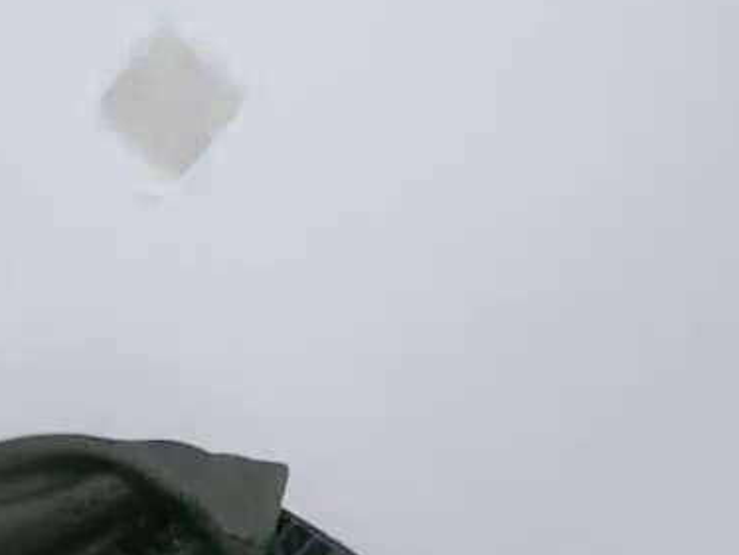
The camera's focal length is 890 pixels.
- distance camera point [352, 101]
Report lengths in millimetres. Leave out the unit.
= 492
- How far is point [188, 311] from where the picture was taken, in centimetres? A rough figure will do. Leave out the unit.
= 51
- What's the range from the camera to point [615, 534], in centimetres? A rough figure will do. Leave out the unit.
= 57
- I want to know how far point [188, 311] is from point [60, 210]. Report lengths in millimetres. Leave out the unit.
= 91
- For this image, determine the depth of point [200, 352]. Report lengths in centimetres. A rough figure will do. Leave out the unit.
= 52
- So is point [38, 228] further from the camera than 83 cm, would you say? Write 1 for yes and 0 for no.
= 0
